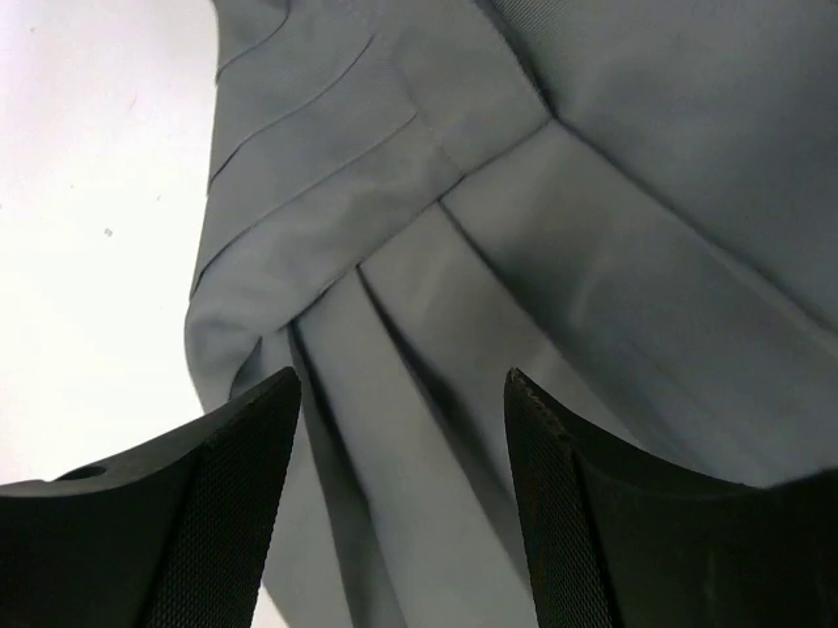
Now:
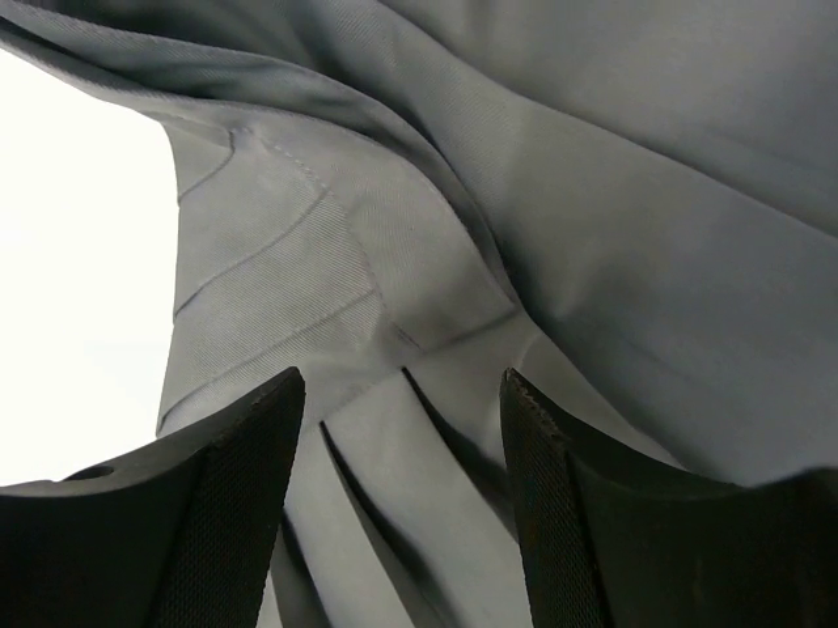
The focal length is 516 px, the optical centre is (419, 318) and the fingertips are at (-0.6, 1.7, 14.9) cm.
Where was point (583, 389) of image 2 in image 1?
[613, 189]
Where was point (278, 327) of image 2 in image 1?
[321, 166]
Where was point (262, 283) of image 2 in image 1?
[304, 131]
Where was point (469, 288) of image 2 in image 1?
[509, 102]
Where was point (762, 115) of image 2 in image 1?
out of view
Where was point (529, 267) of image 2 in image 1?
[563, 74]
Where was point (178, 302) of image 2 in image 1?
[214, 168]
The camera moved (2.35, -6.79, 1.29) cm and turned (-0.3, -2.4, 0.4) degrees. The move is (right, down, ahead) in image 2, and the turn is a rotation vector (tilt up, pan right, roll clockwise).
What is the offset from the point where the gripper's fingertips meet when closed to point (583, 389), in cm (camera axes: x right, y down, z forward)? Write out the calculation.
Match in image 1: (613, 189)
Lens distortion: small
Corrected for the turn = (613, 189) rotated by (0.3, 2.4, -0.4) degrees = (637, 182)
Disparity in y = 182 - 389 = -207 px
Pixels from centre = 182 - 318 = -136 px
Depth = (focal length * move down - pixels from centre * move ahead) / disparity = (516 * (-6.79) - (-136) * 1.29) / (-207) = (-3503.64 - (-175.44)) / (-207) = -3328.2 / (-207) = 16.1 cm
Right of the camera = (x - centre x) * depth / focal length = (583 - 419) * 16.1 / 516 = 5.1 cm
Down from the camera = (y - centre y) * depth / focal length = (389 - 318) * 16.1 / 516 = 2.2 cm
Offset = (right, down, depth) - fingertips = (5.1, 2.2, 16.1) - (-0.6, 1.7, 14.9) = (5.7, 0.5, 1.2) cm
Between the fingers? no
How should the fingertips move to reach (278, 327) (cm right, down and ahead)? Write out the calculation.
Match in image 1: (321, 166)
Lens distortion: small
Corrected for the turn = (321, 166) rotated by (0.3, 2.4, -0.4) degrees = (342, 165)
Disparity in y = 165 - 327 = -162 px
Pixels from centre = 165 - 318 = -153 px
Depth = (focal length * move down - pixels from centre * move ahead) / disparity = (516 * (-6.79) - (-153) * 1.29) / (-162) = (-3503.64 - (-197.37)) / (-162) = -3306.27 / (-162) = 20.4 cm
Right of the camera = (x - centre x) * depth / focal length = (278 - 419) * 20.4 / 516 = -5.6 cm
Down from the camera = (y - centre y) * depth / focal length = (327 - 318) * 20.4 / 516 = 0.4 cm
Offset = (right, down, depth) - fingertips = (-5.6, 0.4, 20.4) - (-0.6, 1.7, 14.9) = (-5.0, -1.3, 5.5) cm
Between the fingers? no
